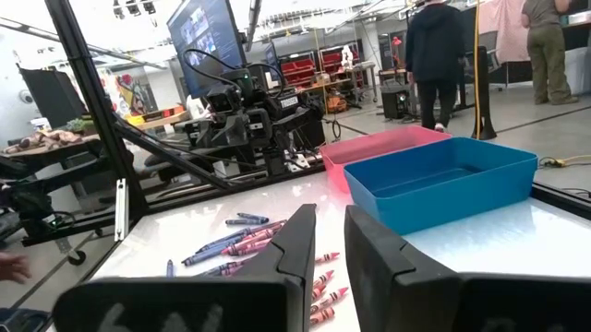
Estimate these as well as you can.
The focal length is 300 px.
How far off are the gripper fingertips from the pink crayon at (327, 276)? approx. 306 mm
